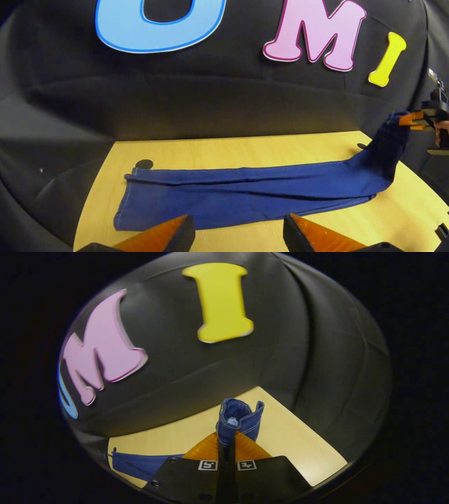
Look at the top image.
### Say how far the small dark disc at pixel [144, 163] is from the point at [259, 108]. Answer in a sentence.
A string stretched from the small dark disc at pixel [144, 163] to the point at [259, 108] would measure 408 mm.

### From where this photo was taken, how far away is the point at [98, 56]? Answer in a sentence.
The distance between the lens and the point at [98, 56] is 359 mm.

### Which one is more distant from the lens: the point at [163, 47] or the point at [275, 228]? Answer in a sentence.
Comparing how far the point at [163, 47] and the point at [275, 228] are from the camera, the farther is the point at [163, 47].

